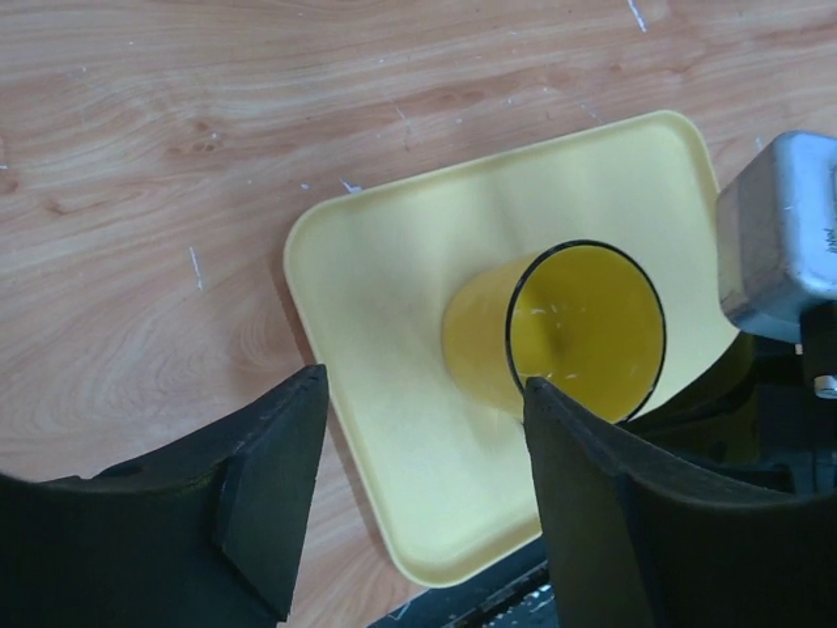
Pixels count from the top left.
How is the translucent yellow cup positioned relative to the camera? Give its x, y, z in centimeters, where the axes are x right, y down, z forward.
(8.2, -0.2, 29.5)
